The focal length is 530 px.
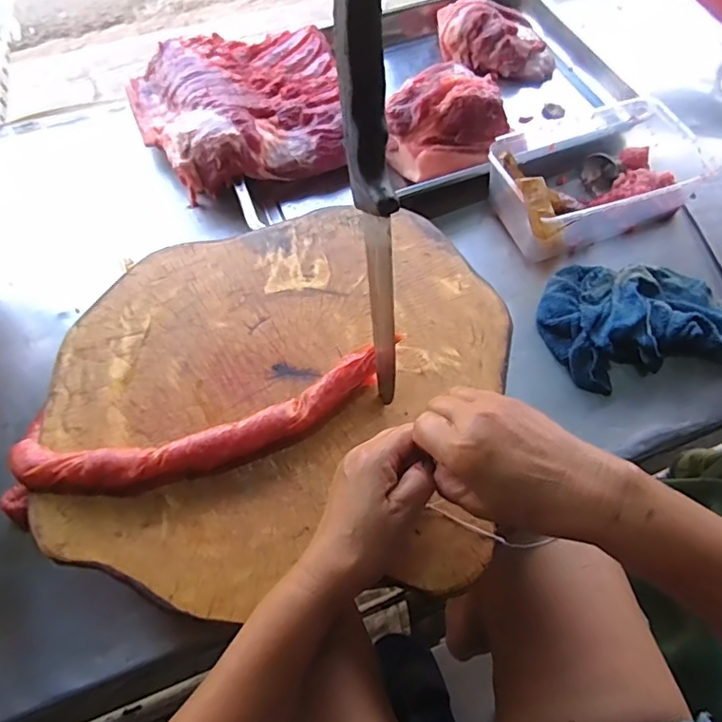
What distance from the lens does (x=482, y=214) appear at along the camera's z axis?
69.4 cm

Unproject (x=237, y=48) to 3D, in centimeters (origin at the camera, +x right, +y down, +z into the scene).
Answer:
(-17.7, -45.3, 77.5)

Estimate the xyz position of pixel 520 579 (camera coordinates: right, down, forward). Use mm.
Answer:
(150, 205, 497)

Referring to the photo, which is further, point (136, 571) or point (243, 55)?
point (243, 55)

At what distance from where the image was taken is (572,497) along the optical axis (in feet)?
1.003

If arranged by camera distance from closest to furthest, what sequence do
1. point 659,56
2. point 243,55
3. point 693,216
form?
1. point 693,216
2. point 243,55
3. point 659,56

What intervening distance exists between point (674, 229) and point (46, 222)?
82.8cm

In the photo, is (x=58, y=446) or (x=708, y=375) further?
(x=708, y=375)

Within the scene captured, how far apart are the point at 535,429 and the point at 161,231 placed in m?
0.643

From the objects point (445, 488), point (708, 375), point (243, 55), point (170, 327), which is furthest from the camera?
point (243, 55)

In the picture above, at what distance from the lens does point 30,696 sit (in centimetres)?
46.1

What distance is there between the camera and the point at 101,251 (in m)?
0.739

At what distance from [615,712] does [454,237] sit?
0.528 m

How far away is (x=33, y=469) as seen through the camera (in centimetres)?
42.8

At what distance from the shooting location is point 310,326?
20.13 inches

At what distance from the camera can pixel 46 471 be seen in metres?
0.427

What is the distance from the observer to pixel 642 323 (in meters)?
0.559

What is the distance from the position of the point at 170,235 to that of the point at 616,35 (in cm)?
85.9

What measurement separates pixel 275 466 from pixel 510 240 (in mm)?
418

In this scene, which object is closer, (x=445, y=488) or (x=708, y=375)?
(x=445, y=488)

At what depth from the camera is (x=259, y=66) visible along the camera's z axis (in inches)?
30.01

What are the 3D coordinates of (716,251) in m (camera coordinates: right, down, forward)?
(0.449, -0.138, 0.640)
